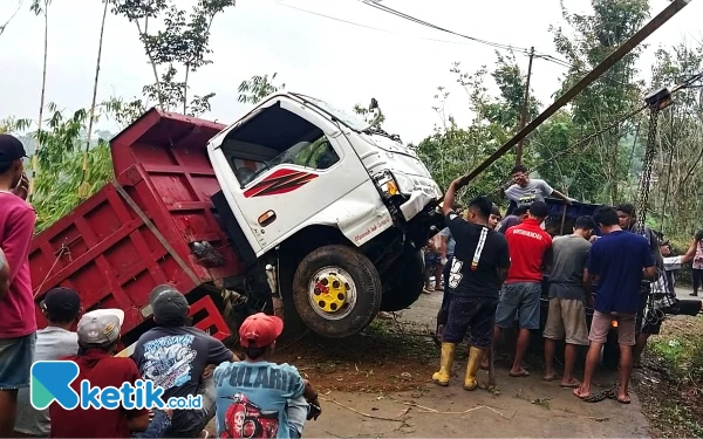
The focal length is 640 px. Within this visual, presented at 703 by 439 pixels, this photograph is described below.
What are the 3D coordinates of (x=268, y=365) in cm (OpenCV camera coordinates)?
(-35, 63, 275)

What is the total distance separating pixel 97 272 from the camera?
19.2 feet

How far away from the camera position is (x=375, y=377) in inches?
227

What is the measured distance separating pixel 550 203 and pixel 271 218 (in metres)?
3.27

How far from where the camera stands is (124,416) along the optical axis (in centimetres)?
275

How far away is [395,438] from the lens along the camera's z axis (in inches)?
175

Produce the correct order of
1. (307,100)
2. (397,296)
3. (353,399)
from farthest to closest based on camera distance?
(397,296) → (307,100) → (353,399)

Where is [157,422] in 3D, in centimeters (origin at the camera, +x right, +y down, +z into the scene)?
(-95, 99, 313)

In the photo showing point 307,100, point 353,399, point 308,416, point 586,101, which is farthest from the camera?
point 586,101

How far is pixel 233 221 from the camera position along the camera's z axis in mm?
6172

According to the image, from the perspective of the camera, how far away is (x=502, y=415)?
5.00m

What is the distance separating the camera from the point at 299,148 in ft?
19.8

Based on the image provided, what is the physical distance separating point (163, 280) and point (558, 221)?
4.26 metres

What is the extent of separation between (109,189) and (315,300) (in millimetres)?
2145

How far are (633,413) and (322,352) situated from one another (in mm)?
2868

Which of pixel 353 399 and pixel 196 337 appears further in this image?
pixel 353 399

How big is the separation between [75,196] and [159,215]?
2.86m

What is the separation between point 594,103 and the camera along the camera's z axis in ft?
65.8

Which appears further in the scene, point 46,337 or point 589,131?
point 589,131

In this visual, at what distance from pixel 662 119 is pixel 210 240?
21.5 metres

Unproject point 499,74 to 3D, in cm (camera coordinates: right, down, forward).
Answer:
(491, -481, 2117)

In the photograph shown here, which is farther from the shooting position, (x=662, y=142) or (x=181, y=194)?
(x=662, y=142)

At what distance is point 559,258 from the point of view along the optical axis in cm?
594
